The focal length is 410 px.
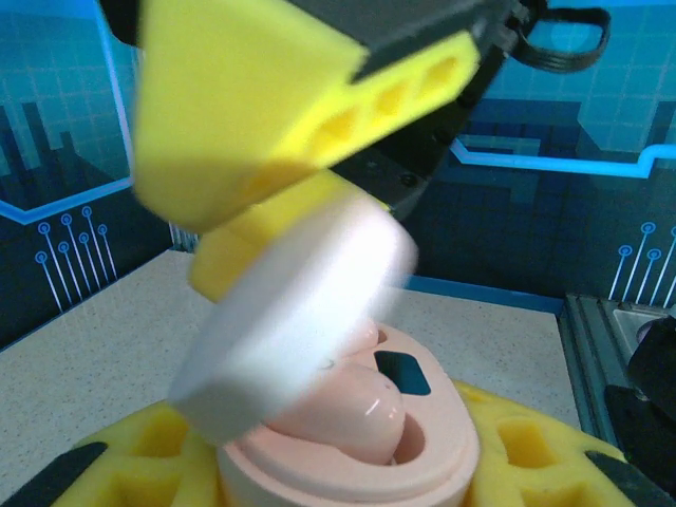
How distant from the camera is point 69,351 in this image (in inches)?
21.21

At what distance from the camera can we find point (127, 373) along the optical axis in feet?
1.645

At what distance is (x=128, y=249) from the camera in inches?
29.59

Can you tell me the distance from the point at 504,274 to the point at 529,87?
11.37 inches

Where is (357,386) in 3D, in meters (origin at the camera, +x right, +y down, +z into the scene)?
(0.003, 0.019, 0.058)

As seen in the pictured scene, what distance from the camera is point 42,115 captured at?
57.4 cm

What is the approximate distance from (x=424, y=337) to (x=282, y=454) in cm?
53.4

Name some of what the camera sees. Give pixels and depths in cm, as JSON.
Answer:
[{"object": "case", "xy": [349, 449], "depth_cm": 5.3}]

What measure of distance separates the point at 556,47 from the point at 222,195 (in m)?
0.618

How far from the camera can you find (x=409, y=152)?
0.449 ft

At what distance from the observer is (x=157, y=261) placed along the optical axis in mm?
770

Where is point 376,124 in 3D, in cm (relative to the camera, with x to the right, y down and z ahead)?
(0.7, -2.4, 7.6)

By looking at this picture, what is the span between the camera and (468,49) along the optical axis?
2.92 inches

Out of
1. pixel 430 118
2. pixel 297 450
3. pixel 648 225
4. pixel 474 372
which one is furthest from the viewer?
pixel 648 225

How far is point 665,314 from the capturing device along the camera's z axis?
1.964 ft

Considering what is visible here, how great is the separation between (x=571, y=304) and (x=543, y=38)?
38.4 cm

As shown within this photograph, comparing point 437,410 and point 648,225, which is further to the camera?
point 648,225

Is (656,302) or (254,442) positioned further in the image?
(656,302)
